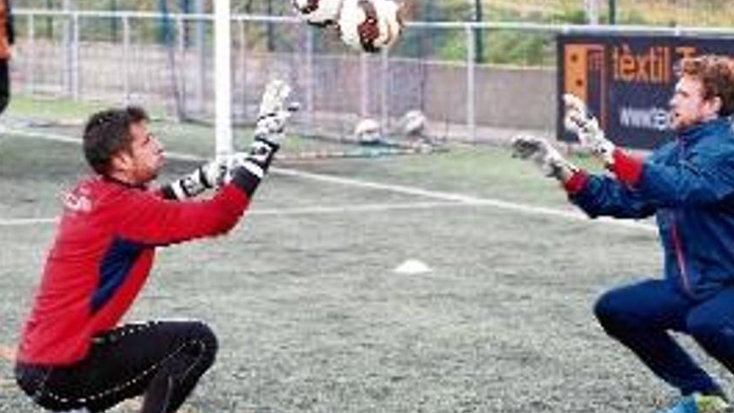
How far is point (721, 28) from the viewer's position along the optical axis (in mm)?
20369

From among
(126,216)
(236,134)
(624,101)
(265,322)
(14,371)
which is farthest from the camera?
(236,134)

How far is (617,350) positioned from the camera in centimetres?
960

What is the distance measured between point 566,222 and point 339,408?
6969 millimetres

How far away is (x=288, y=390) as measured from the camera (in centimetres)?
870

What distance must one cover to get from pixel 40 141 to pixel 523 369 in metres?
15.1

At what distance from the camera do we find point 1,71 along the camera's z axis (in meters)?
21.6

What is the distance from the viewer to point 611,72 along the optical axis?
790 inches

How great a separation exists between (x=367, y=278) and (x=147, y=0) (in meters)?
23.0

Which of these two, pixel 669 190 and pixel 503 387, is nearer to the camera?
pixel 669 190

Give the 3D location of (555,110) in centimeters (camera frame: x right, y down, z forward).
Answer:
(211, -107, 2181)

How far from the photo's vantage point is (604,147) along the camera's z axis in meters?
7.10

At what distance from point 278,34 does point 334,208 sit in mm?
9082

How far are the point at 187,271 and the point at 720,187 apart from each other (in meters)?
5.79

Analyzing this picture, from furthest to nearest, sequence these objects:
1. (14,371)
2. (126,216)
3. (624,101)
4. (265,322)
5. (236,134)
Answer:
(236,134) → (624,101) → (265,322) → (14,371) → (126,216)

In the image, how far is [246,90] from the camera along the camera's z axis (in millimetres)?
25282

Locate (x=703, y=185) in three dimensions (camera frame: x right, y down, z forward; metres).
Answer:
(1.25, -0.08, 7.27)

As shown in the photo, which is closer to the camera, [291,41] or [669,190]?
[669,190]

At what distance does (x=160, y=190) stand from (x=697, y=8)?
15.1 metres

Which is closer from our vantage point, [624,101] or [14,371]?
[14,371]

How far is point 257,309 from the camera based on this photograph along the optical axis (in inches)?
432

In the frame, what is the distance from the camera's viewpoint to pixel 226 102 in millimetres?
17969

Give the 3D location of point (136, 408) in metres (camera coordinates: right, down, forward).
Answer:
(-0.97, 0.85, 8.22)
